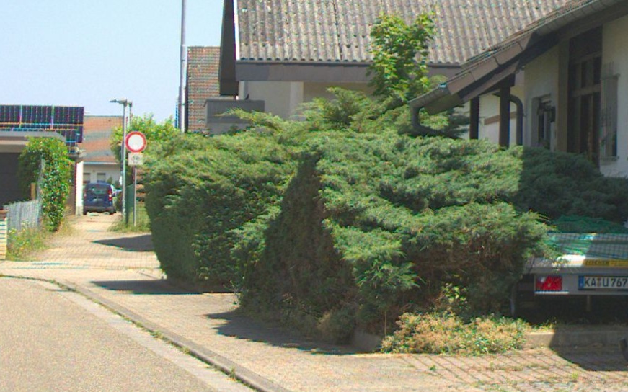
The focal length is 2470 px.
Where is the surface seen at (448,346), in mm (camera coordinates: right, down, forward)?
(1189, 1316, 21803)

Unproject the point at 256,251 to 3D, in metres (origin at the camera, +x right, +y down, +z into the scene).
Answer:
(-0.66, 0.64, 28.39)

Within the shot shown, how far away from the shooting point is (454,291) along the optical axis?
24.3 meters

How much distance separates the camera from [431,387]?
18731mm

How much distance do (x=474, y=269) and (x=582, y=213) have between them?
2.75 meters

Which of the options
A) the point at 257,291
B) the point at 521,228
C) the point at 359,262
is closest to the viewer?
the point at 521,228

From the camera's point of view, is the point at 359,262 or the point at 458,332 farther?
the point at 359,262

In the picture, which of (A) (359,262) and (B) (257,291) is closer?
(A) (359,262)

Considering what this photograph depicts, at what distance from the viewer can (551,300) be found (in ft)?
75.9

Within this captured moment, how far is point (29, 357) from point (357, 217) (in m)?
3.62

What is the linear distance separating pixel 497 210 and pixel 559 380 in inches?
134

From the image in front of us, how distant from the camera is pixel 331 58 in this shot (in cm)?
5047

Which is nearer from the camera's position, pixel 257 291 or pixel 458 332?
pixel 458 332

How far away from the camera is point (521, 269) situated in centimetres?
2222

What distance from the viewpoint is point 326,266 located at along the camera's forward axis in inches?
981

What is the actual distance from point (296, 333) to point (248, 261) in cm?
835

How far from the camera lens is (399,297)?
21.8 m

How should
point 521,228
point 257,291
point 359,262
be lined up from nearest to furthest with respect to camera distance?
point 521,228
point 359,262
point 257,291

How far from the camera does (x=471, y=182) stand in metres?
24.2

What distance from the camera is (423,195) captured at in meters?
23.8

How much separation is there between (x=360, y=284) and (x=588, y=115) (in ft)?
35.3

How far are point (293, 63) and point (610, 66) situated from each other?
1883 centimetres

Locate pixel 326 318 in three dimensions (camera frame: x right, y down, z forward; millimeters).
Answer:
(124, 1244, 25375)
